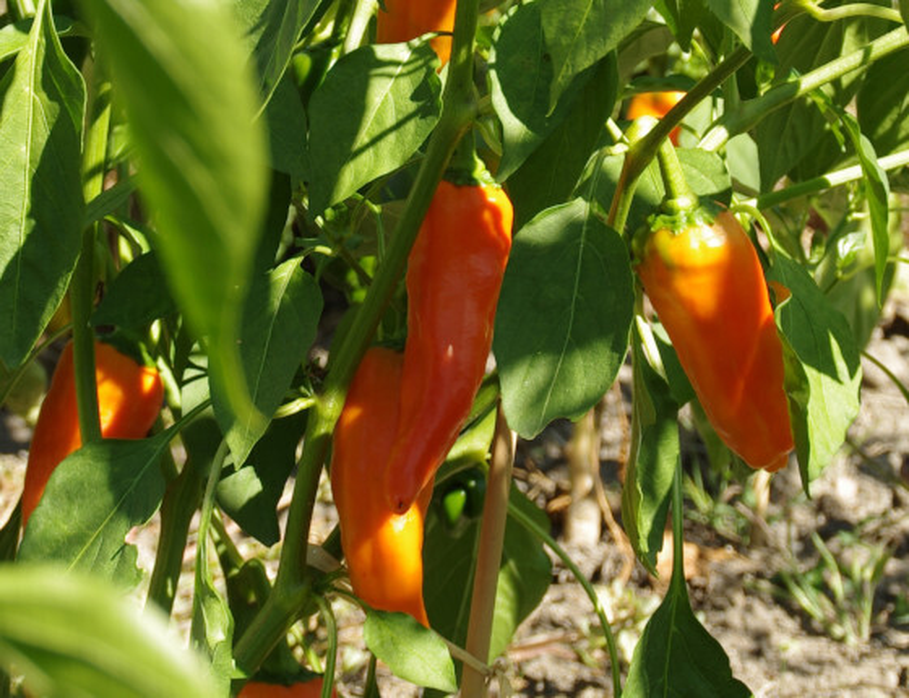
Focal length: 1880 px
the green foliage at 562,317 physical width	46 mm
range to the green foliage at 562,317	665 mm
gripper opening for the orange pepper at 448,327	32 mm
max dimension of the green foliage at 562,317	85 mm
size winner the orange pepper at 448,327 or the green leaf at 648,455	the orange pepper
